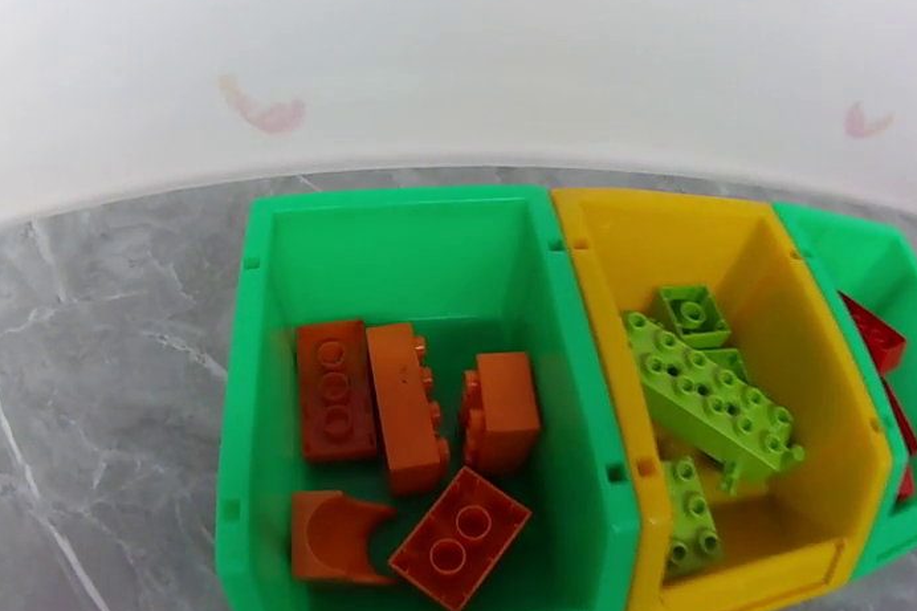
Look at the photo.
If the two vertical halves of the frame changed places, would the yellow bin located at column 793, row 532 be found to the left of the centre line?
Yes.
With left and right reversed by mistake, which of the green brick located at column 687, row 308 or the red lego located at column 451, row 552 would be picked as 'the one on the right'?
The red lego.
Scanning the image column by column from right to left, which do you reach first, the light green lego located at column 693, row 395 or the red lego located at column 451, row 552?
The light green lego.
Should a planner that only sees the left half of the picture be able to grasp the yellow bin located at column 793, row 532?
No.
